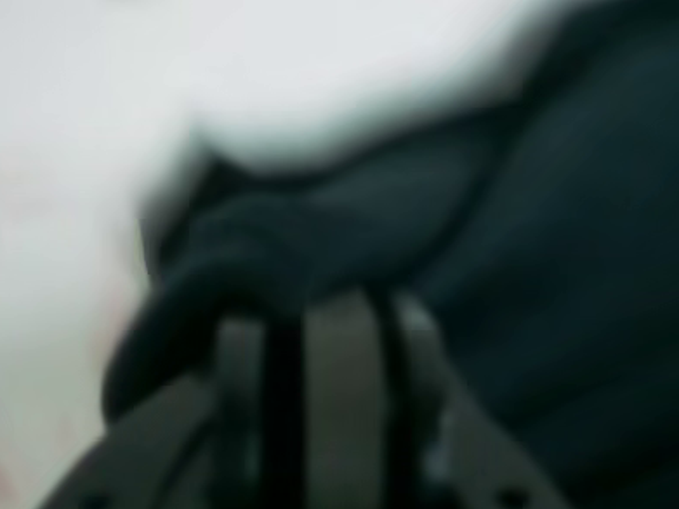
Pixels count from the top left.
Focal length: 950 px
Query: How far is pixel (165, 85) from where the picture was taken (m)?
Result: approximately 0.443 meters
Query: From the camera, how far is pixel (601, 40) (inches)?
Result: approximately 14.8 inches
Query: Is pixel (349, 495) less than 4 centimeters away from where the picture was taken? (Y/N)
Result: N
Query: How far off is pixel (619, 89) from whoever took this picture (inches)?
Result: approximately 14.1 inches
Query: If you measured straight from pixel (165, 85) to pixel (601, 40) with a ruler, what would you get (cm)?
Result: approximately 19.0 centimeters
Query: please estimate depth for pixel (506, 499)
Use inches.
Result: approximately 3.5 inches
